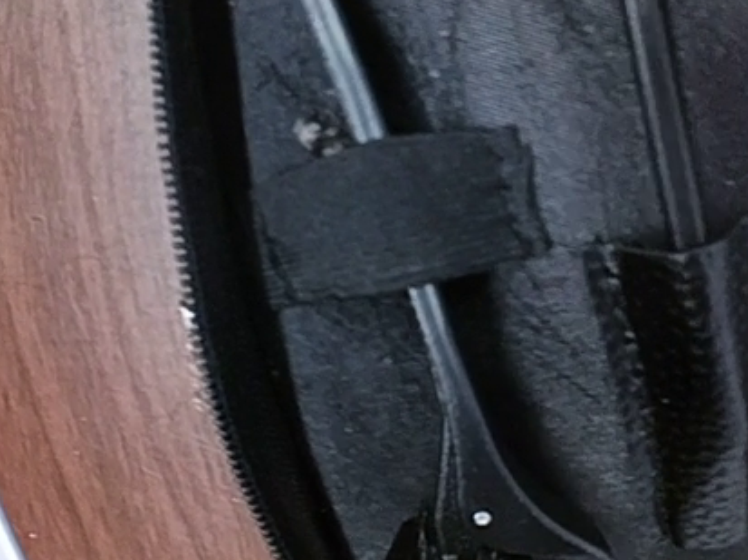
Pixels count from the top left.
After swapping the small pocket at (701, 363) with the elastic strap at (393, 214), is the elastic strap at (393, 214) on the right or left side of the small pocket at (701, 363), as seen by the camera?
Right

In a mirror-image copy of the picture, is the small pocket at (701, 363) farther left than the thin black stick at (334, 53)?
Yes

